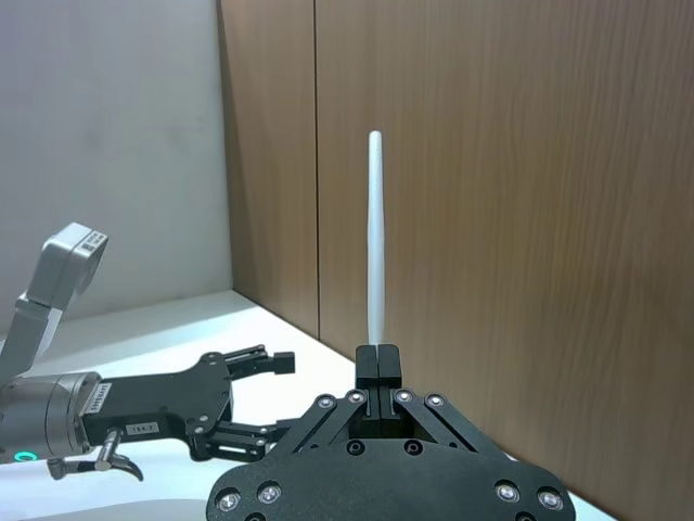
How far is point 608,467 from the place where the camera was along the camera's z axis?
0.37 meters

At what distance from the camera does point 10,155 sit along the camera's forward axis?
719 millimetres

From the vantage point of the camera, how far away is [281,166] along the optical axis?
74.9 centimetres

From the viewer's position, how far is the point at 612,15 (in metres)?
0.32

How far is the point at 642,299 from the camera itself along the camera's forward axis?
33.2 cm

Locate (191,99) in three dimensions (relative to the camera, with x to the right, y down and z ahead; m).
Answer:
(-0.322, -0.330, 0.866)

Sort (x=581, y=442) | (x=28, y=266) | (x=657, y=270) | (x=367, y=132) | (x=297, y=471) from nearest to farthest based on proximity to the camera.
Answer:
(x=297, y=471)
(x=657, y=270)
(x=581, y=442)
(x=367, y=132)
(x=28, y=266)

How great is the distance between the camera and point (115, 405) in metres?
0.30

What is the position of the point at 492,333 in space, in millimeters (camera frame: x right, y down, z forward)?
(152, 77, 449)

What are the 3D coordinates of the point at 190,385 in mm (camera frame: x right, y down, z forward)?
(-119, 94, 318)

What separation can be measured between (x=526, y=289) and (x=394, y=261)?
185mm

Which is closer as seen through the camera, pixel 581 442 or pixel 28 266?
pixel 581 442

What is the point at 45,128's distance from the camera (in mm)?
737

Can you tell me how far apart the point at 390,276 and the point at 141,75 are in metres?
0.63

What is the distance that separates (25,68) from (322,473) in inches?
35.00

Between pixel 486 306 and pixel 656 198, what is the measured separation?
0.19 metres

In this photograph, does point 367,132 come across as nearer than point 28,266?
Yes

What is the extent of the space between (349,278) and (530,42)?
14.88 inches

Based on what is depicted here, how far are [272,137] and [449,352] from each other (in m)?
0.49

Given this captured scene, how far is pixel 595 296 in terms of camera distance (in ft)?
1.18

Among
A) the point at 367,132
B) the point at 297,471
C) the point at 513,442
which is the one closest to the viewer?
the point at 297,471

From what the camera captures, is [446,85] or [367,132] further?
[367,132]

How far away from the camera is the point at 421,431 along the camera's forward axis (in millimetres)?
124
